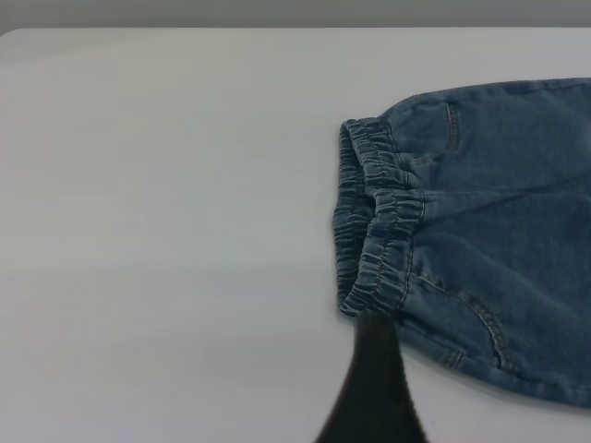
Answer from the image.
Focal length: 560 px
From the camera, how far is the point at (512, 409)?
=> 42.2 cm
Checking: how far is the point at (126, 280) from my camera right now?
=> 48.5 cm
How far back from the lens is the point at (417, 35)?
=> 69.7 cm
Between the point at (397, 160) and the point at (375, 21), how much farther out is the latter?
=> 18.6 cm
